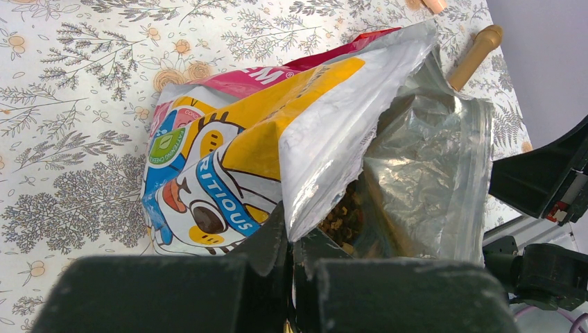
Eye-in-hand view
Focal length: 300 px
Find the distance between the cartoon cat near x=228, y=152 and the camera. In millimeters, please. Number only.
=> 156
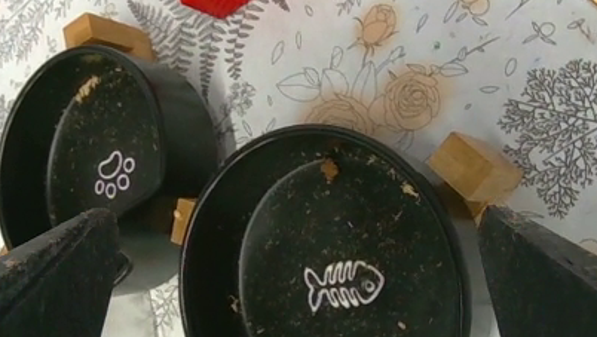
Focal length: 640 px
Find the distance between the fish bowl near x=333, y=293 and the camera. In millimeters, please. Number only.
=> 270
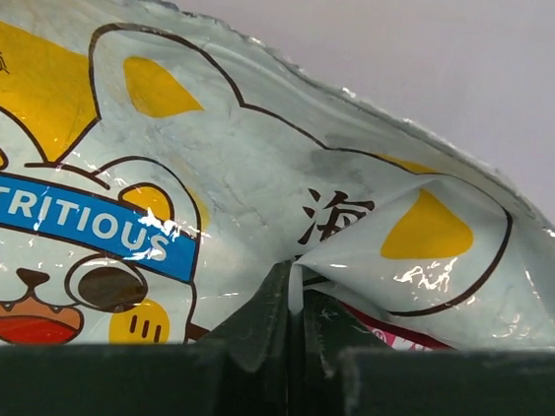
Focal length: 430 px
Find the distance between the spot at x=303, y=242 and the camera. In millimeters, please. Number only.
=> 149
